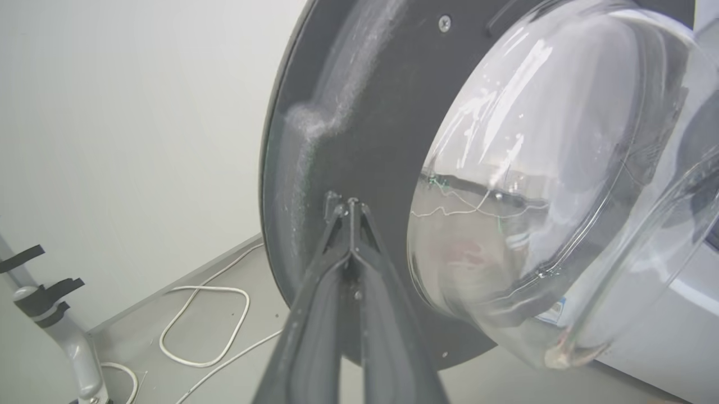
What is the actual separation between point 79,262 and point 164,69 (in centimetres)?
50.4

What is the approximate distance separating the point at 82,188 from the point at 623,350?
1.17 meters

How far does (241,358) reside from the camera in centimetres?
65.6

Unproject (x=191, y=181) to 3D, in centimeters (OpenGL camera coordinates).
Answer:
(-44.4, 3.6, -72.9)

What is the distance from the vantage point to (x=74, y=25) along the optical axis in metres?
0.49

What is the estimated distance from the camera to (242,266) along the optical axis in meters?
0.95

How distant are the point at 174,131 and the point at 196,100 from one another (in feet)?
0.31

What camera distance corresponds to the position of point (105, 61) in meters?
0.54

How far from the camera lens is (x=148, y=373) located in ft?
2.14

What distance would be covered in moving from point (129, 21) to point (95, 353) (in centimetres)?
78.6

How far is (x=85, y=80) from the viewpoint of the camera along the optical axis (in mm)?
534

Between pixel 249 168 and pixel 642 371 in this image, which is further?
pixel 249 168

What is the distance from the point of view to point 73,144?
55.7cm

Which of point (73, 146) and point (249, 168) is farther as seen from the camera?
point (249, 168)

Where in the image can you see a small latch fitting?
(331,200)

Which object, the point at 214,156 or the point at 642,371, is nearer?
the point at 642,371

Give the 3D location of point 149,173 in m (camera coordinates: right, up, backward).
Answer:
(-0.511, 0.054, -0.666)

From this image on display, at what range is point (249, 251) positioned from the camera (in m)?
1.01
